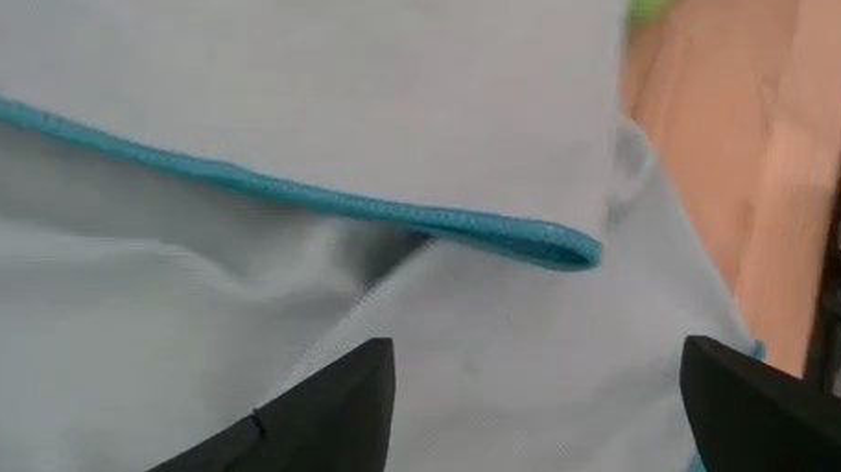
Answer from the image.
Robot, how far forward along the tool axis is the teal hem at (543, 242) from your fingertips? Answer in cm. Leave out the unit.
6.5
